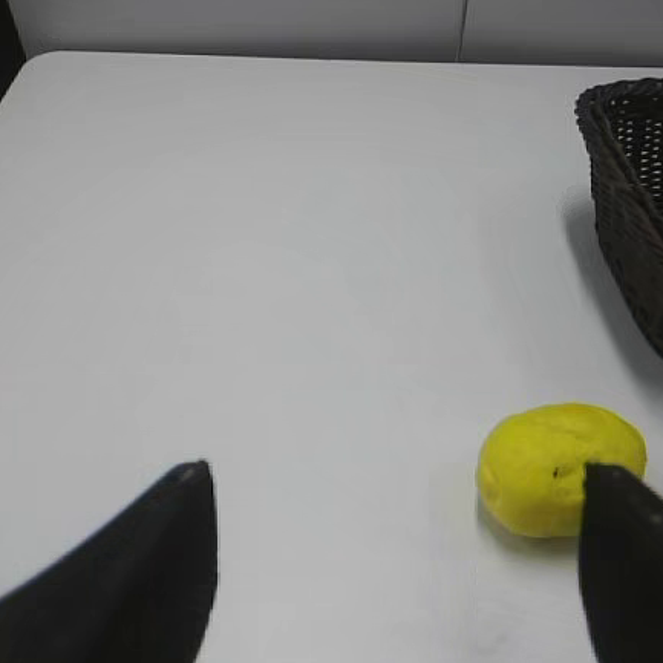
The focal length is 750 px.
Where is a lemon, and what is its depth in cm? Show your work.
Pixel: (535, 455)
Opposite edges: (496, 518), (610, 412)
Apparent size = sqrt((610 - 496)**2 + (518 - 412)**2) = 156 px
Physical size ~ 7.6 cm
Depth = focal length * physical size / apparent size = 750 * 7.6 / 156 = 36.5 cm
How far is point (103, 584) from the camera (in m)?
0.08
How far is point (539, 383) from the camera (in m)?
0.45
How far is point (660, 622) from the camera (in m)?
0.09
